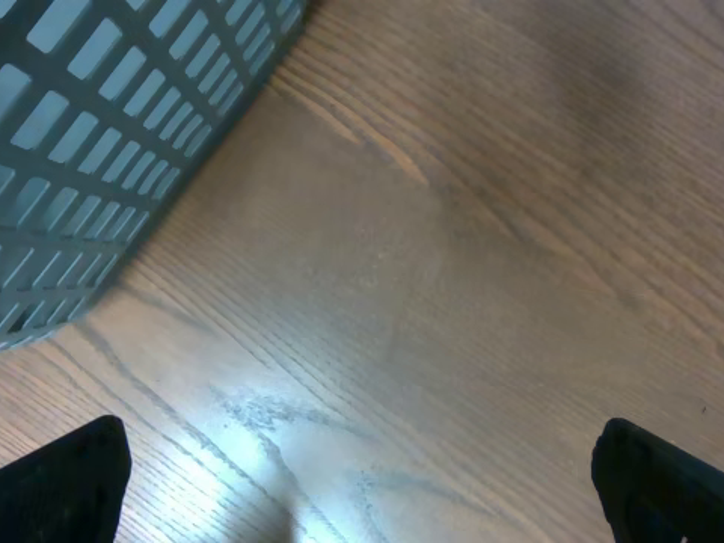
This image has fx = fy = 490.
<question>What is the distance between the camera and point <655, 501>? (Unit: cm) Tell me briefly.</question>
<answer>From the lens, point <655, 501> is about 7.8 cm away.</answer>
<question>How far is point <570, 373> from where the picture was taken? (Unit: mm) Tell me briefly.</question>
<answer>Point <570, 373> lies at roughly 362 mm from the camera.</answer>
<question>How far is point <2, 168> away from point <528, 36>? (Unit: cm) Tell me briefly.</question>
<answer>A string stretched from point <2, 168> to point <528, 36> would measure 35.7 cm.</answer>
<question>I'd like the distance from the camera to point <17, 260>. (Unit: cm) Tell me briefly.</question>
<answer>The depth of point <17, 260> is 23.8 cm.</answer>
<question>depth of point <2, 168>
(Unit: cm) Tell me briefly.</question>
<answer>In this image, the depth of point <2, 168> is roughly 19.0 cm.</answer>
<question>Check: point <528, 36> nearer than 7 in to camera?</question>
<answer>No</answer>
